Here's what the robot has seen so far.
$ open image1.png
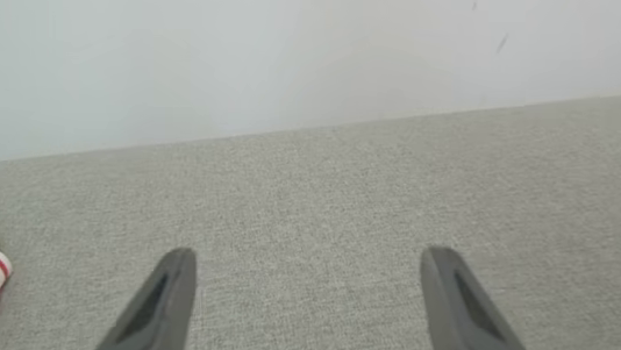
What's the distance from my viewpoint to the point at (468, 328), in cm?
Somewhere near 7.9 cm.
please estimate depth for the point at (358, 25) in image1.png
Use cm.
50.9 cm from the camera.
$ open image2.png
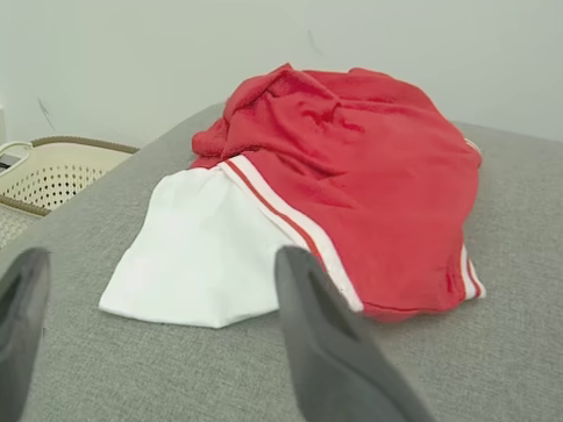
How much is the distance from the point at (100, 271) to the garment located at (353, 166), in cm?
About 16.0 cm.
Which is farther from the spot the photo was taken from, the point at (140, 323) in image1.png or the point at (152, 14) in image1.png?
The point at (152, 14) in image1.png.
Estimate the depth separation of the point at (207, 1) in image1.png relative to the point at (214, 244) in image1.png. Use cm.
Just about 23.8 cm.
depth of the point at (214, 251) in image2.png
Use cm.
It's about 30.4 cm away.
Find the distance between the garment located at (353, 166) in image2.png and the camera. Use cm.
It's 35.3 cm away.
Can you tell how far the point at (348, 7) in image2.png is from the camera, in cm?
Approximately 69.7 cm.
